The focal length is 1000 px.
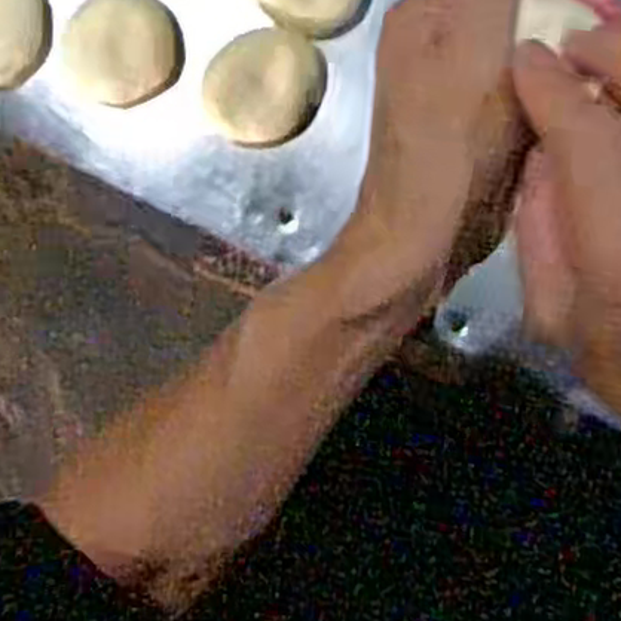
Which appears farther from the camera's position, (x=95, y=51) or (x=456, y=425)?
(x=95, y=51)

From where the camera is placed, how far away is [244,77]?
0.55m

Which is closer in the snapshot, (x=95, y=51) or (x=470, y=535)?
(x=470, y=535)

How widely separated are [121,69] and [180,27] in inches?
1.60

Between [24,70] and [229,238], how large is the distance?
0.15 m

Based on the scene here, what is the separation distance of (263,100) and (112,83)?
3.39 inches

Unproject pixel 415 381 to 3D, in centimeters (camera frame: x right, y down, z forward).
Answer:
(4.4, 3.0, 42.3)

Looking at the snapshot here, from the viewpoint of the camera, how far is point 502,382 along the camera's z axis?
0.41m

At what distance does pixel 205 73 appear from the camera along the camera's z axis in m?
0.56

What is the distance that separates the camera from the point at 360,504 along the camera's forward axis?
420 mm

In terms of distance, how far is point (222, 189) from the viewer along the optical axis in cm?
56.8

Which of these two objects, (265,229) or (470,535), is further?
(265,229)

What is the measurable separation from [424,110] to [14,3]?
321 mm

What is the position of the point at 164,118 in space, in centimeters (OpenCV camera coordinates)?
(-8.3, -10.9, 56.1)

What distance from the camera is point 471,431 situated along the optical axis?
0.42 m

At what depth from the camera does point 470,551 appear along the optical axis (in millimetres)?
417

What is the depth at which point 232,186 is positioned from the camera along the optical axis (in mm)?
567

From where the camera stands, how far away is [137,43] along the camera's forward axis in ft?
1.81

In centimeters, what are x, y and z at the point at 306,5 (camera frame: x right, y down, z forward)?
(-0.2, -15.8, 51.5)

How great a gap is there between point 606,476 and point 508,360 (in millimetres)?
60

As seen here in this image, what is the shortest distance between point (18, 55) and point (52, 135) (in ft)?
0.16
